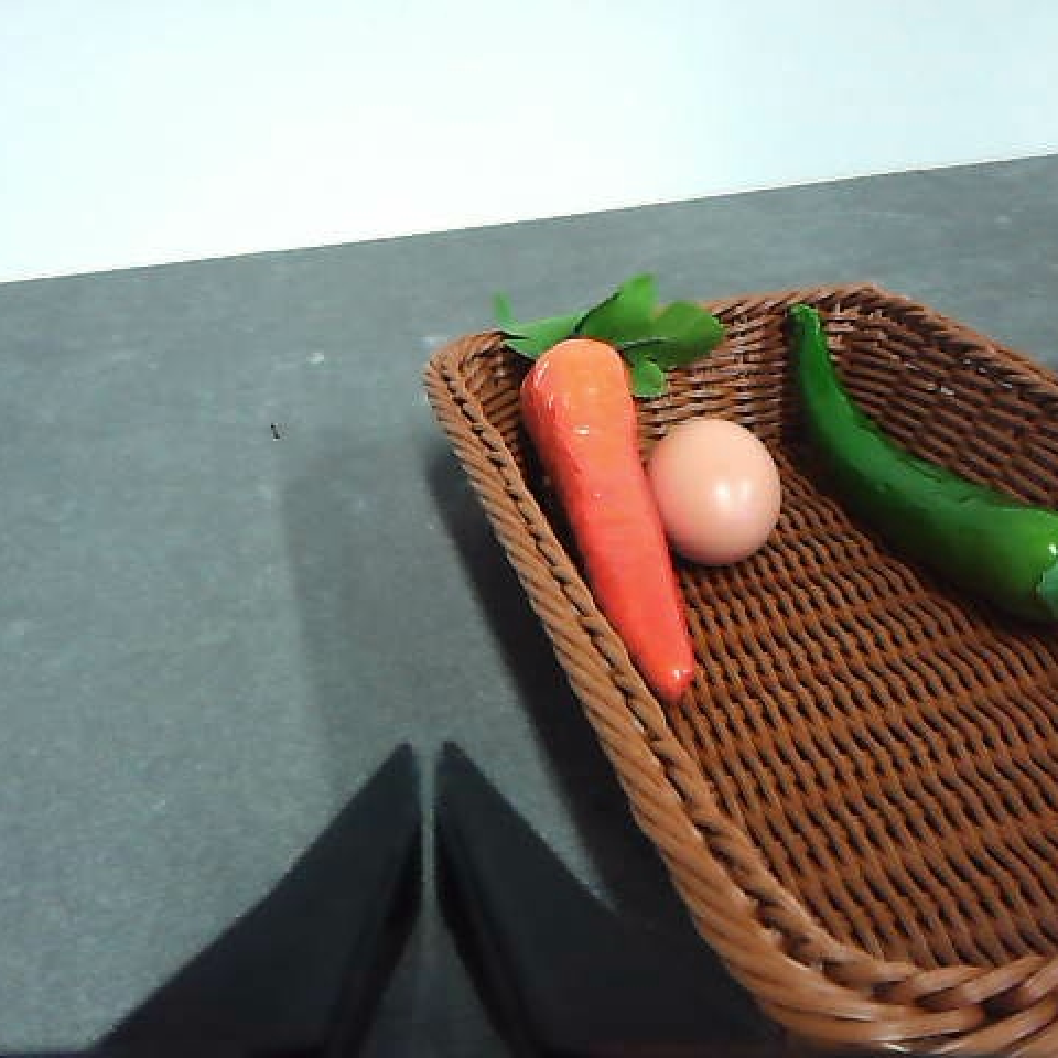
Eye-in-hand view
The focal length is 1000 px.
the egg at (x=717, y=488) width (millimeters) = 41
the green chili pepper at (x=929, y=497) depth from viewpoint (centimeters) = 33
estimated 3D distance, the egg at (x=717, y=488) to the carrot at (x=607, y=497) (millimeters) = 36
